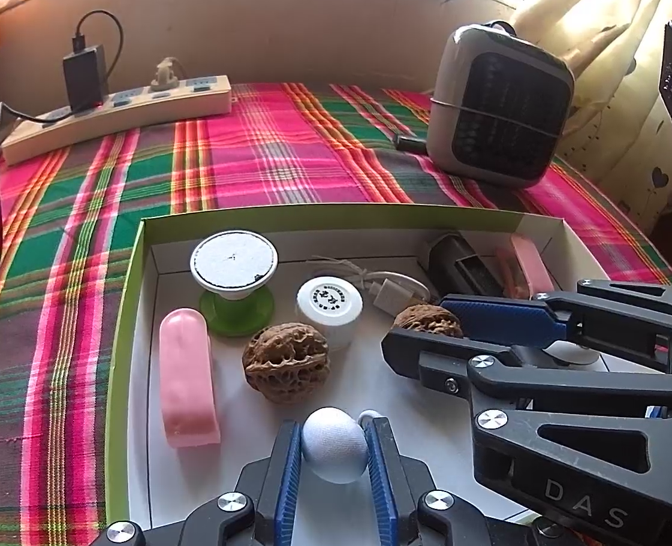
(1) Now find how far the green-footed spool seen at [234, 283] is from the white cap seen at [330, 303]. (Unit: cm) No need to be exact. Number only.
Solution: 4
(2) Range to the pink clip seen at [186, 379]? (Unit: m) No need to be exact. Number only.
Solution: 0.11
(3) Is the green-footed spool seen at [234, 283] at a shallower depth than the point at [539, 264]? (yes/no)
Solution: yes
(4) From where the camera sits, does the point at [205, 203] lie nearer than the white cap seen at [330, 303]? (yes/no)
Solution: no
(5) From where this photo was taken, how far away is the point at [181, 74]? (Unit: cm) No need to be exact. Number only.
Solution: 44
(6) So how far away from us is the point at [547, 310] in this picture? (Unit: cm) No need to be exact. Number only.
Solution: 12
